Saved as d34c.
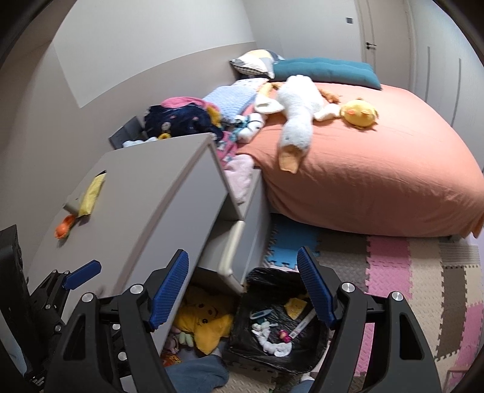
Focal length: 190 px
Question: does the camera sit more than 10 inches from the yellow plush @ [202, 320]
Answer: Yes.

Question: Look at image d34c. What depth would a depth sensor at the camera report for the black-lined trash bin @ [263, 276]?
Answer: Approximately 27.8 inches.

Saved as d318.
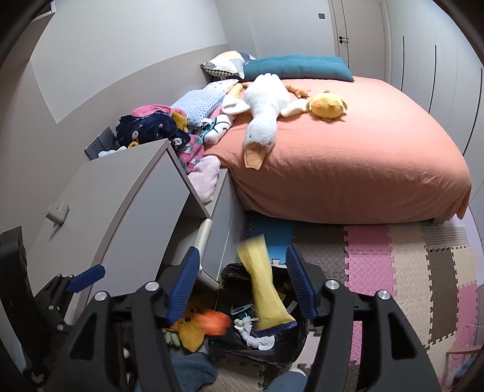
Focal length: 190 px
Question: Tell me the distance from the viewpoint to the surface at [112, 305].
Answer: Approximately 2.5 inches.

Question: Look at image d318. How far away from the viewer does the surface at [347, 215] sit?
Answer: Approximately 33.3 inches.

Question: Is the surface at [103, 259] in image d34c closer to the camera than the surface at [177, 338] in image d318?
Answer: Yes.

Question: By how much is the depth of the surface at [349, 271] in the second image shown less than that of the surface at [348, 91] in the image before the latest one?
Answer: 13.2 inches.

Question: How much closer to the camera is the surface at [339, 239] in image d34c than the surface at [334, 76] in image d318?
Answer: 15.2 inches.

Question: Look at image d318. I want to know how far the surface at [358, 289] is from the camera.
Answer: Approximately 27.5 inches.

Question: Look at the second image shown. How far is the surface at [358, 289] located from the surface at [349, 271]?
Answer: Approximately 4.2 inches.

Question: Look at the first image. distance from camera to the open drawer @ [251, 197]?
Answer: Approximately 27.3 inches.

